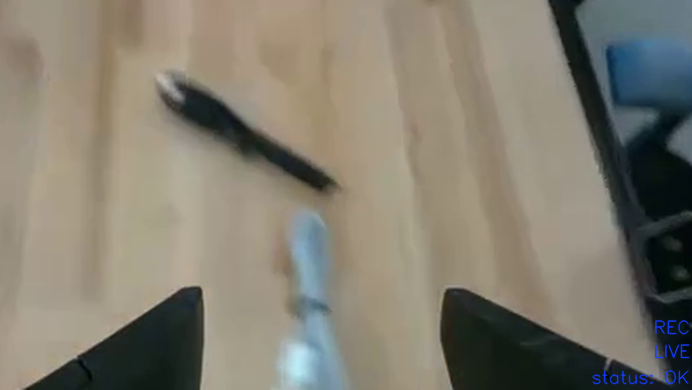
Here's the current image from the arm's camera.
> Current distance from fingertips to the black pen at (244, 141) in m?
0.270 m
